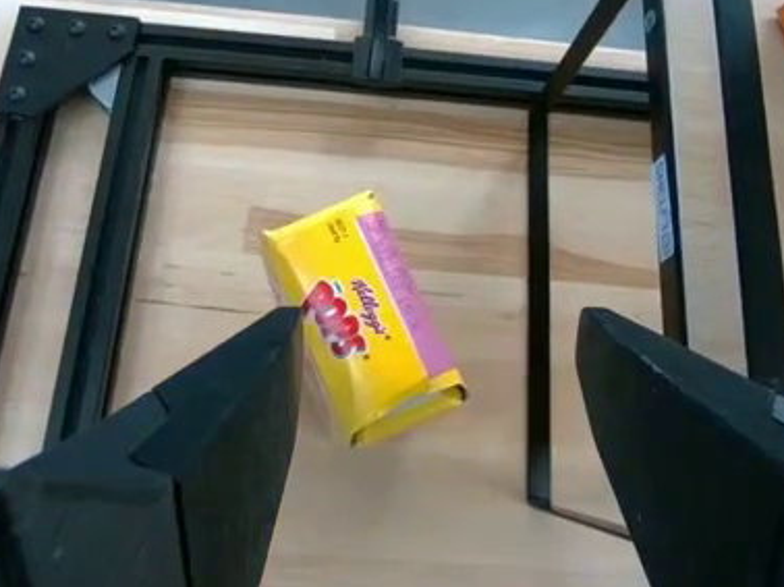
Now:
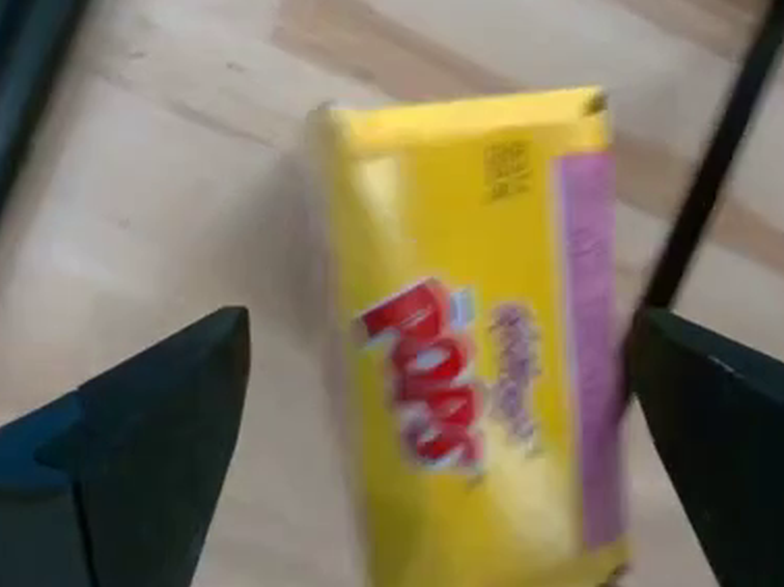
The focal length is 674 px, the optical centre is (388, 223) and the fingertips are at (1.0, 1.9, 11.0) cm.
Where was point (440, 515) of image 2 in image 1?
[358, 381]
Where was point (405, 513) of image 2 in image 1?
[346, 386]
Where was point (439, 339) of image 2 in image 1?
[333, 304]
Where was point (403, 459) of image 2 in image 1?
[335, 357]
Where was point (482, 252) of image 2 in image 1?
[337, 263]
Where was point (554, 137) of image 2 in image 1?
[353, 211]
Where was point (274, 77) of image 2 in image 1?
[251, 272]
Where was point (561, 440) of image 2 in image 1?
[398, 330]
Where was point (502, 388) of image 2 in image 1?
[364, 314]
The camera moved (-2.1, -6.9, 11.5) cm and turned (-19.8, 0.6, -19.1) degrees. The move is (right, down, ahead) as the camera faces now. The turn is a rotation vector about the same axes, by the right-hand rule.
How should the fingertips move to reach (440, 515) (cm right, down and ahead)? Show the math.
Match in image 1: (358, 381)
Lens distortion: small
Without the rotation = (358, 381) rotated by (19.8, -0.6, 19.1) degrees = (341, 130)
Parallax in y = 130 - 515 = -385 px
Pixels from centre = 130 - 223 = -93 px
Depth = (focal length · move down - pixels from centre · move ahead) / parallax = (674 · (-6.9) - (-93) · 11.5) / (-385) = (-4650.6 - (-1069.5)) / (-385) = -3581.1 / (-385) = 9.3 cm
Right of the camera = (x - centre x) · depth / focal length = (440 - 388) · 9.3 / 674 = 0.7 cm
Down from the camera = (y - centre y) · depth / focal length = (515 - 223) · 9.3 / 674 = 4.0 cm
Offset = (right, down, depth) - fingertips = (0.7, 4.0, 9.3) - (1.0, 1.9, 11.0) = (-0.3, 2.1, -1.7) cm
Would the fingertips close on that exact spot? maybe
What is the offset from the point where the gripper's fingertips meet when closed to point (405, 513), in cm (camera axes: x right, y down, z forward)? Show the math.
Match in image 1: (346, 386)
Lens distortion: small
Without the rotation = (346, 386) rotated by (19.8, -0.6, 19.1) degrees = (328, 131)
Parallax in y = 131 - 513 = -382 px
Pixels from centre = 131 - 223 = -92 px
Depth = (focal length · move down - pixels from centre · move ahead) / parallax = (674 · (-6.9) - (-92) · 11.5) / (-382) = (-4650.6 - (-1058)) / (-382) = -3592.6 / (-382) = 9.4 cm
Right of the camera = (x - centre x) · depth / focal length = (405 - 388) · 9.4 / 674 = 0.2 cm
Down from the camera = (y - centre y) · depth / focal length = (513 - 223) · 9.4 / 674 = 4.0 cm
Offset = (right, down, depth) - fingertips = (0.2, 4.0, 9.4) - (1.0, 1.9, 11.0) = (-0.8, 2.1, -1.6) cm
Would the fingertips close on that exact spot? maybe
